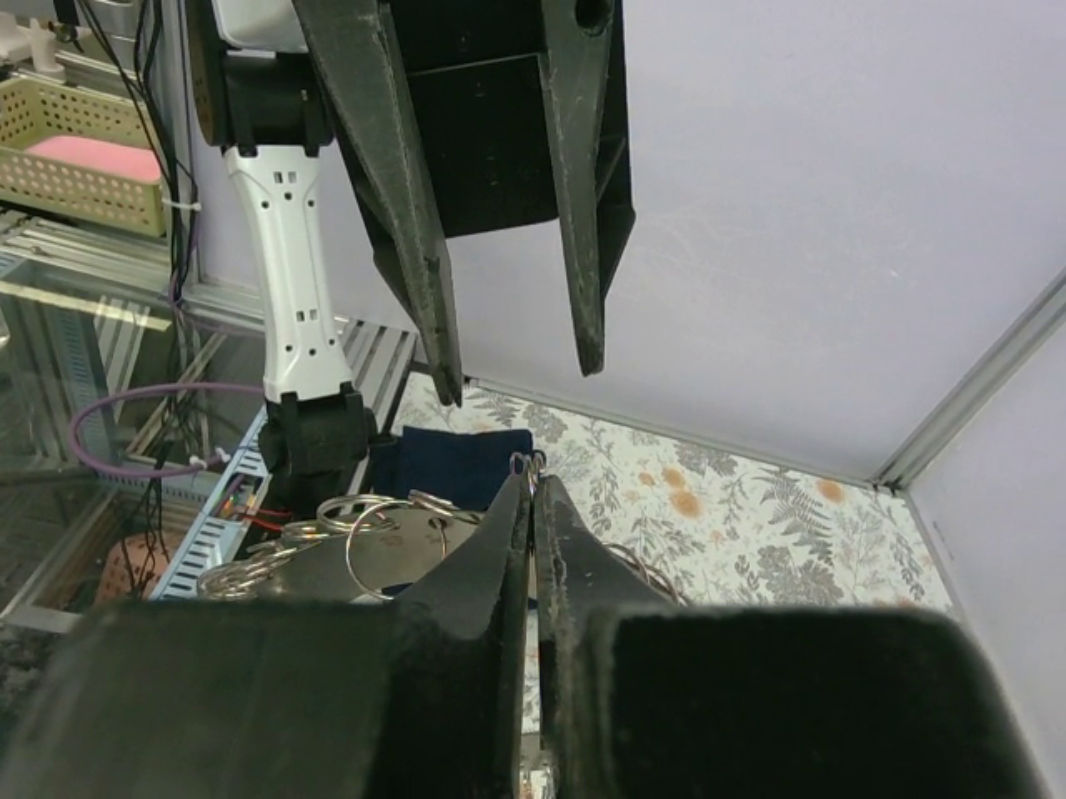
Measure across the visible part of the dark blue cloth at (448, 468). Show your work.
True size ≈ 14.3 cm
Edges: (370, 466), (508, 470)
Size in the image = √((508 − 370)² + (470 − 466)²) = 138 px
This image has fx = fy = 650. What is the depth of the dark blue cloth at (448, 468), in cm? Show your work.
Distance = focal length × true size ÷ size in the image = 650 × 14.3 ÷ 138 = 67.4 cm
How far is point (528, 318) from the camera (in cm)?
84.6
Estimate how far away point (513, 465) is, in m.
0.671
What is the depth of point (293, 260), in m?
0.501
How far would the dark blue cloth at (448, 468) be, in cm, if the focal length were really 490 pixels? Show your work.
Distance = focal length × true size ÷ size in the image = 490 × 14.3 ÷ 138 = 50.8 cm
